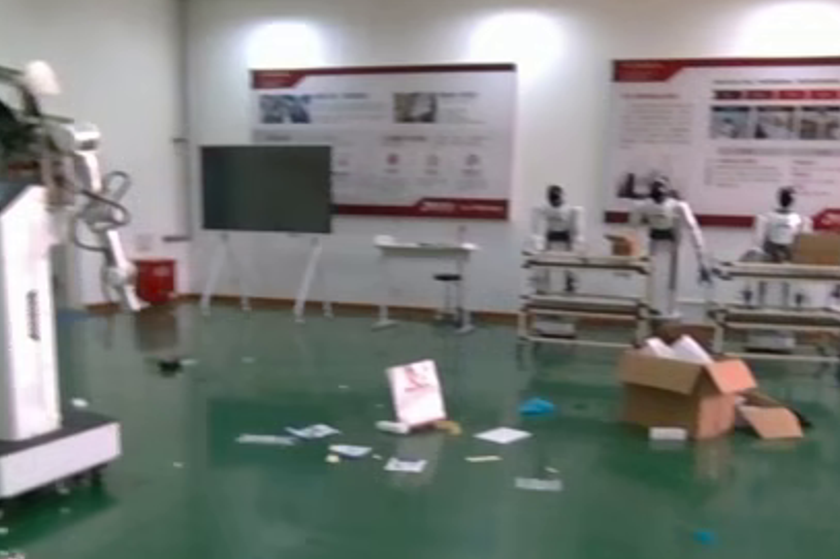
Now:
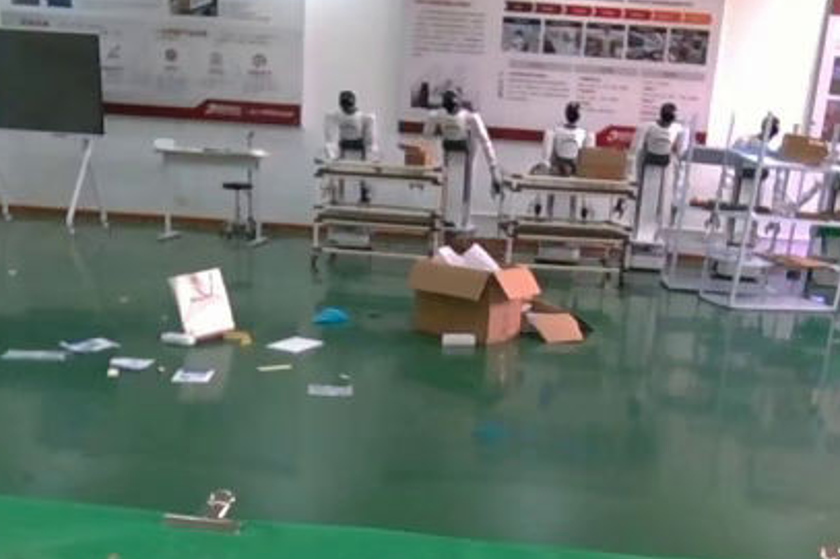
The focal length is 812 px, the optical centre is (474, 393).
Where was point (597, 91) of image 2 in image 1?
[812, 174]
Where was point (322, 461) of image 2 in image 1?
[530, 558]
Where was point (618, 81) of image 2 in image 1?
[835, 163]
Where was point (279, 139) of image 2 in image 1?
[488, 232]
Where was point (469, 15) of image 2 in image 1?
[676, 106]
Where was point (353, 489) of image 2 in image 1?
out of view
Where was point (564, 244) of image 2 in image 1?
[777, 332]
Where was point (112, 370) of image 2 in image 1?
[332, 456]
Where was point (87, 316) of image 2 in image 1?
[309, 400]
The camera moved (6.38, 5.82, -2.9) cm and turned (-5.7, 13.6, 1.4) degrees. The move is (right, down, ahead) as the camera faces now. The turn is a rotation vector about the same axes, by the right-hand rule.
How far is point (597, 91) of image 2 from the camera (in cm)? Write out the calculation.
Match in image 1: (812, 174)
Lens distortion: small
With the camera's turn undone = (812, 174) rotated by (5.7, -13.6, -1.4) degrees = (603, 96)
Parallax in x = 603 − 597 = 6 px, too small to triangulate
Depth ≈ 706.7 cm
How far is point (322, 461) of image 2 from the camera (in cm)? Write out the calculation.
Match in image 1: (530, 558)
Lens distortion: small
With the camera's turn undone = (530, 558) rotated by (5.7, -13.6, -1.4) degrees = (339, 477)
Parallax in x = 339 − 322 = 17 px
Pixels from centre = 339 − 474 = -135 px
Depth = (focal length × move right − pixels from centre × move ahead) ÷ parallax = (812 × 6.38 − (-135) × (-2.9)) ÷ 17 = (5180.56 − 391.5) ÷ 17 = 4789.06 ÷ 17 = 281.7 cm
